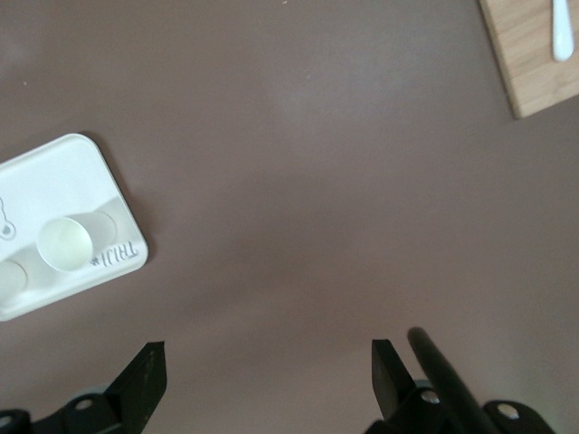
Say whether the cup at pixel <66, 244> sits closer to the lens than the spot at <327, 363> does. True or false?
true
Based on this photo, what's the distance between the cup at pixel <66, 244> and the tray at pixel <55, 176> (centimetres)? Roughly is fine. Don't use digits.
eleven centimetres
The spot at <413, 365> vs the spot at <244, 130>: is the first one nearer the camera? True or false?
false
